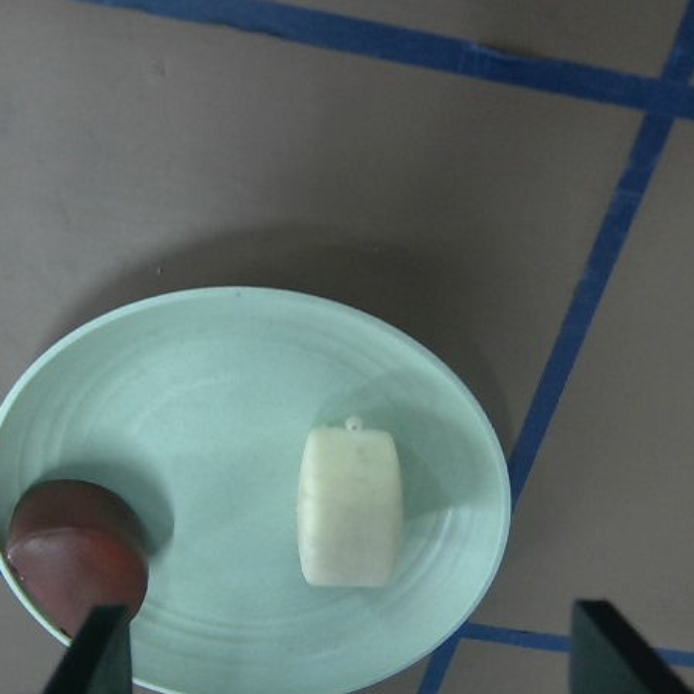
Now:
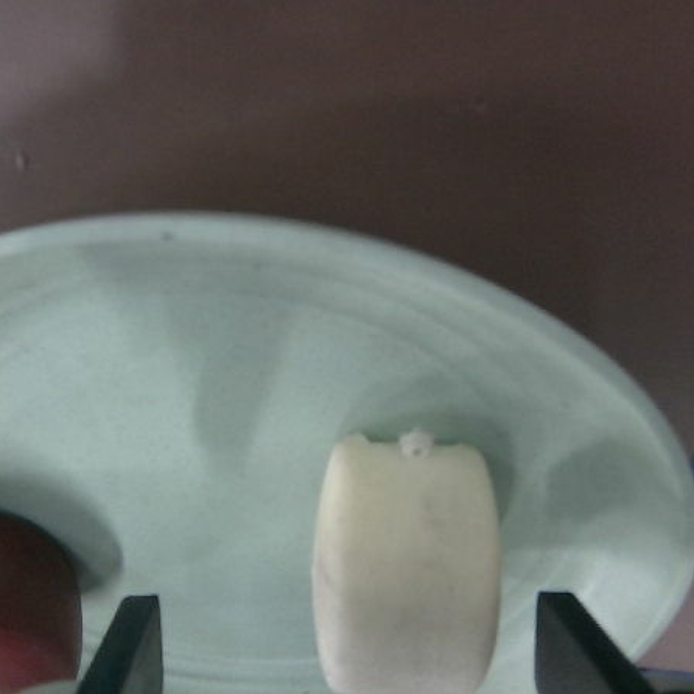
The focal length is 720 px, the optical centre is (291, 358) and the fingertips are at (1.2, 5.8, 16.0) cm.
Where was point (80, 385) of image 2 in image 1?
[168, 396]
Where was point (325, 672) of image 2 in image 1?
[304, 562]
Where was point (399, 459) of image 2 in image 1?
[344, 431]
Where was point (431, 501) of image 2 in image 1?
[362, 450]
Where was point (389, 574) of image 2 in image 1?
[339, 486]
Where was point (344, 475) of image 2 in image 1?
[315, 440]
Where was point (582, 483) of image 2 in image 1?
[445, 455]
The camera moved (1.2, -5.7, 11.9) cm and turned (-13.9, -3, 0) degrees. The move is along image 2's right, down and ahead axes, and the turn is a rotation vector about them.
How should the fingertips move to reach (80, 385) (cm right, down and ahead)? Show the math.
Same point in image 1: (168, 396)
Lens distortion: small
Corrected for the turn = (168, 396) rotated by (13.9, 3, 0) degrees = (205, 220)
Disparity in y = 220 - 385 = -165 px
Pixels from centre = 220 - 358 = -138 px
Depth = (focal length · move down - pixels from centre · move ahead) / disparity = (720 · (-5.7) - (-138) · 11.9) / (-165) = (-4104 - (-1642.2)) / (-165) = -2461.8 / (-165) = 14.9 cm
Right of the camera = (x - centre x) · depth / focal length = (80 - 291) · 14.9 / 720 = -4.4 cm
Down from the camera = (y - centre y) · depth / focal length = (385 - 358) · 14.9 / 720 = 0.6 cm
From the fingertips = (right, down, depth) - fingertips = (-4.4, 0.6, 14.9) - (1.2, 5.8, 16.0) = (-5.6, -5.2, -1.1) cm
If I closed now, would that point be between the fingertips? no
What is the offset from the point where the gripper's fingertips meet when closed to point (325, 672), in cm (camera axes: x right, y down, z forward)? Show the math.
Same point in image 1: (304, 562)
Lens distortion: small
Corrected for the turn = (304, 562) rotated by (13.9, 3, 0) degrees = (341, 382)
Disparity in y = 382 - 672 = -290 px
Pixels from centre = 382 - 358 = 24 px
Depth = (focal length · move down - pixels from centre · move ahead) / disparity = (720 · (-5.7) - 24 · 11.9) / (-290) = (-4104 - 285.6) / (-290) = -4389.6 / (-290) = 15.1 cm
Right of the camera = (x - centre x) · depth / focal length = (325 - 291) · 15.1 / 720 = 0.7 cm
Down from the camera = (y - centre y) · depth / focal length = (672 - 358) · 15.1 / 720 = 6.6 cm
From the fingertips = (right, down, depth) - fingertips = (0.7, 6.6, 15.1) - (1.2, 5.8, 16.0) = (-0.5, 0.8, -0.9) cm
If I closed now, would that point be between the fingertips? yes
